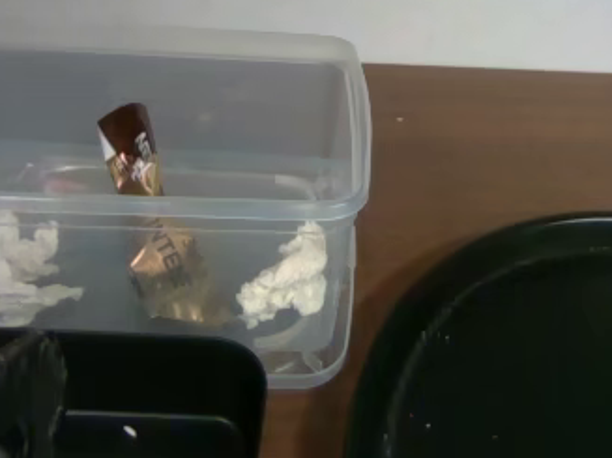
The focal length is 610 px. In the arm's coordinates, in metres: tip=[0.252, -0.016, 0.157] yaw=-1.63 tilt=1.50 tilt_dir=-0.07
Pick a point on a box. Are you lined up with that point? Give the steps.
Box: at (234, 70)
Where the gripper would land if it went straight down: below the picture
Error right in the picture ~ -0.078 m
Error up in the picture ~ 0.302 m
Picture right, in the arm's axes = (cos(yaw), sin(yaw)) = (cos(-1.63), sin(-1.63)) = (-0.059, -0.998)
Picture up, in the arm's axes = (-sin(yaw), cos(yaw)) = (0.998, -0.059)
Move = error right * picture right + error up * picture up = -0.078 * (-0.059, -0.998) + 0.302 * (0.998, -0.059) = (0.306, 0.060) m
New position = tip + move = (0.252, -0.016) + (0.306, 0.060) = (0.558, 0.044) m
Length of the move = sqrt(0.306**2 + 0.060**2) = 0.312 m
Lined up (within 0.02 m)? 0.312 >= 0.02, so no
